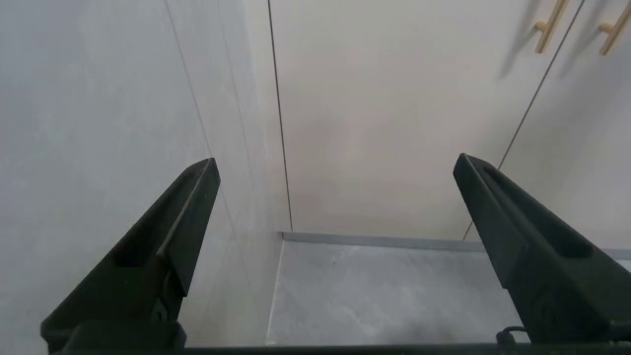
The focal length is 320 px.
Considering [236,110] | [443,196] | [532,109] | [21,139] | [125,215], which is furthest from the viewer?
[443,196]

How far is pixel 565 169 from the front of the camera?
0.577 metres

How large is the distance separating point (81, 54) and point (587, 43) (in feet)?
1.851

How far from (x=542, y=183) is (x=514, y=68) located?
0.273 meters

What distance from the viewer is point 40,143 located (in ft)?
0.476

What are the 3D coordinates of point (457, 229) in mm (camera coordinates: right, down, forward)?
(321, 107, 706)

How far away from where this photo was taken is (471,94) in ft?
1.575

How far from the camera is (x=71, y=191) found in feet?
0.530

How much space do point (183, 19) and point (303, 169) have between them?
14.75 inches

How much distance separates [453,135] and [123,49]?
1.602ft

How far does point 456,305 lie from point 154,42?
767mm

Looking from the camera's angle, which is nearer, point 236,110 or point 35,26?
point 35,26

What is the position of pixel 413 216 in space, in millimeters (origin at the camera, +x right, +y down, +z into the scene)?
(215, 75, 684)

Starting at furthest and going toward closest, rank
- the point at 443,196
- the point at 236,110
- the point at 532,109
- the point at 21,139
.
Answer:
the point at 443,196, the point at 532,109, the point at 236,110, the point at 21,139

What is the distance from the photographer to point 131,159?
0.672 feet

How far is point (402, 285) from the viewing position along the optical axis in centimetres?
76.0

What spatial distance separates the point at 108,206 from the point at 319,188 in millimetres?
470

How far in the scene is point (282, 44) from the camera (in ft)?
1.447

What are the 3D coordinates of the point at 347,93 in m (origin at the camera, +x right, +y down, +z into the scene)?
(0.053, -0.134, 0.489)

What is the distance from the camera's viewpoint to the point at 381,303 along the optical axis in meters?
0.730

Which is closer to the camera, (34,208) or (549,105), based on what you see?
(34,208)

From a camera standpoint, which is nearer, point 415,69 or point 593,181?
point 415,69

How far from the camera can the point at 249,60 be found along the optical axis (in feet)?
1.424
